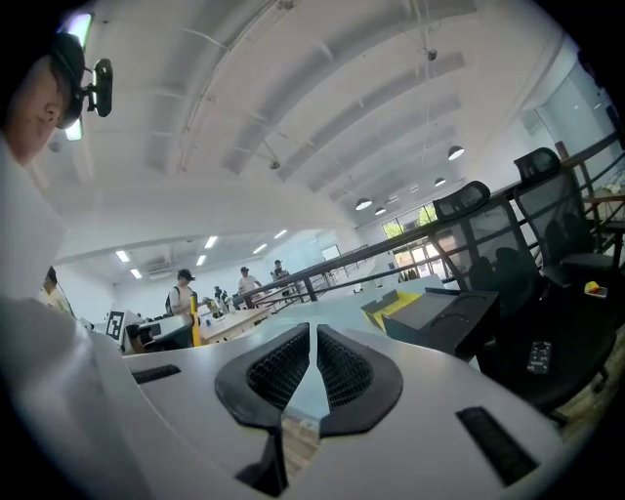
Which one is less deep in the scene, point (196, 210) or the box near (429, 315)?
box near (429, 315)
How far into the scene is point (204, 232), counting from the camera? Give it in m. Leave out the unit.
2.28
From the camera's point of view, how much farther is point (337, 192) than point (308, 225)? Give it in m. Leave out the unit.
0.90
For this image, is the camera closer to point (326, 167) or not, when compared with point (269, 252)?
Yes
